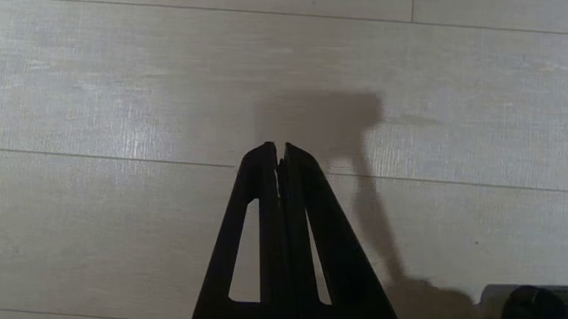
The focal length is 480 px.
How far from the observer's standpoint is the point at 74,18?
0.589 m

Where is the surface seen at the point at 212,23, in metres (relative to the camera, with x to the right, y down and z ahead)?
(-0.091, -0.170, 0.604)

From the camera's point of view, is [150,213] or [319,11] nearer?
[150,213]

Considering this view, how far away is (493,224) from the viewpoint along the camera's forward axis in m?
0.613

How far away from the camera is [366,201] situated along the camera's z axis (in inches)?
23.69

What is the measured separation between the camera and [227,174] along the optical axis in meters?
0.588

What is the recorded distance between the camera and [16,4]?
58.4 centimetres

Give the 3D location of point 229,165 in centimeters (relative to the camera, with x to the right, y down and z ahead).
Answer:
(-6.9, 0.7, 58.9)

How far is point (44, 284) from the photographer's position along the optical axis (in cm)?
55.7

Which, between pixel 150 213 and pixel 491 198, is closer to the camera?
pixel 150 213

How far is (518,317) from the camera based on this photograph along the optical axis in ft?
1.829

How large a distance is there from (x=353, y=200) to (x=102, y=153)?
0.317m

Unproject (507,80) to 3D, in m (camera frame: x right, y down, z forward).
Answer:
(0.276, -0.097, 0.629)

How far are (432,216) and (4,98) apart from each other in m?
0.554

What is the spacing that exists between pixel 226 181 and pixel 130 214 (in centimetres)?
12.5

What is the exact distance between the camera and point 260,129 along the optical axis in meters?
0.598

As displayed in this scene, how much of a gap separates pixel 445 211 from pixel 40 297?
0.510 meters

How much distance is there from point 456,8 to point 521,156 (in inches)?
7.94

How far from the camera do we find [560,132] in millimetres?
629

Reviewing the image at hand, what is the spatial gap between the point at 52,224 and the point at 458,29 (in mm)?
562
